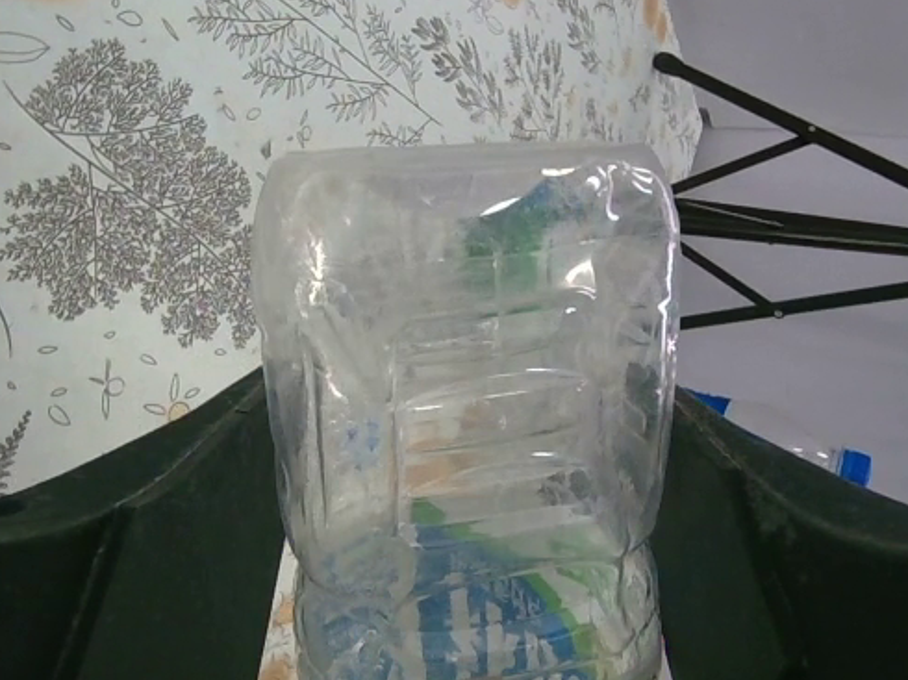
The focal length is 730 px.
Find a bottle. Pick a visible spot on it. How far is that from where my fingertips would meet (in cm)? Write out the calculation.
Where the fingertips would meet: at (466, 382), depth: about 14.9 cm
Bottle: at (464, 304), depth: about 10.1 cm
Ahead = object depth - fingertip depth = 10.1 - 14.9 = -4.8 cm
Right of the fingertips: about 0.0 cm
Down from the fingertips: about -1.6 cm
Distance = sqrt(ahead^2 + right^2 + down^2) = sqrt((-4.8)^2 + 0.0^2 + (-1.6)^2) = 5.1 cm
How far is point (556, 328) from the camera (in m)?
0.105
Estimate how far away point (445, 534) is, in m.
0.103
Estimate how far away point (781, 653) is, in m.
0.077
